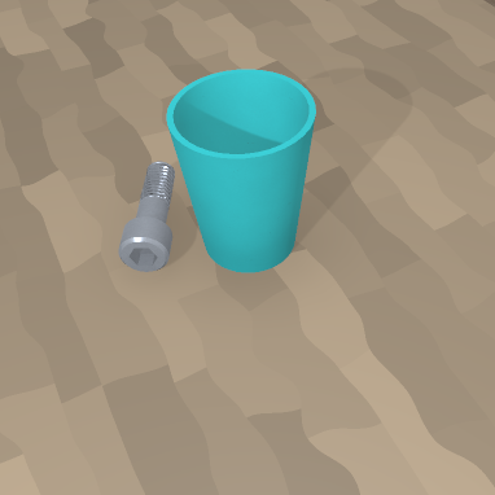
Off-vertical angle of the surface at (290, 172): 7 deg
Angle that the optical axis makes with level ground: 46 deg
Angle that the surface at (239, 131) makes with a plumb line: 7 deg
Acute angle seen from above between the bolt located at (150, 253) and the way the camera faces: 6 deg
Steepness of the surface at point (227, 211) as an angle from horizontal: 83 deg
